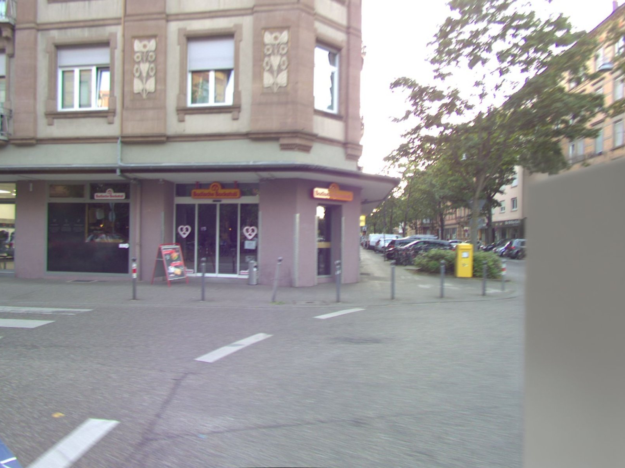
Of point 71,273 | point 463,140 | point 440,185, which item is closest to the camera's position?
point 71,273

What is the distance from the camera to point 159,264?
34.1 ft

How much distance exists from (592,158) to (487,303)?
3244 centimetres

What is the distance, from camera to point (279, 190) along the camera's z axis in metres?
10.8

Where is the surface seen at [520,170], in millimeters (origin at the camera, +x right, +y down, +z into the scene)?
(24605, -7334, 48118)

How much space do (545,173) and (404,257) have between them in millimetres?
23951

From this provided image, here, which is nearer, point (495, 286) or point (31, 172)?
point (31, 172)

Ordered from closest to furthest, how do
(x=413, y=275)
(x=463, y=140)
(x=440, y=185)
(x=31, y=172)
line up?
(x=31, y=172), (x=463, y=140), (x=413, y=275), (x=440, y=185)

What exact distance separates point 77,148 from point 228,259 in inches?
273

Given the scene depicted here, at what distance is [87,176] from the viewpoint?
10575mm

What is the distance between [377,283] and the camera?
12.2m

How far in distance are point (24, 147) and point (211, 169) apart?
6662mm

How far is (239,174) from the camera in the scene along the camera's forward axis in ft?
33.7

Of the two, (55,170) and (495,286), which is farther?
(495,286)

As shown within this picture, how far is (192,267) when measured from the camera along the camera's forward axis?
11.6 m

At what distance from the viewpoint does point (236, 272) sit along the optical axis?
44.8 ft

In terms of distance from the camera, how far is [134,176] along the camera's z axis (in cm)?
1066

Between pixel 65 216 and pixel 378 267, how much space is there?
13.3m

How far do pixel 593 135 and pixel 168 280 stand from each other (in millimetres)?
15752

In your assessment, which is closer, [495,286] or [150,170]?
[150,170]

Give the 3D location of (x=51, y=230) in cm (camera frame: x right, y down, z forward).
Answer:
(-791, -10, 1130)

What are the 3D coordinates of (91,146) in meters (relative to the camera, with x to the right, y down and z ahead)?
(-6.71, -2.59, 11.40)

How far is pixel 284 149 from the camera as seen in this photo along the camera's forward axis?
35.8ft
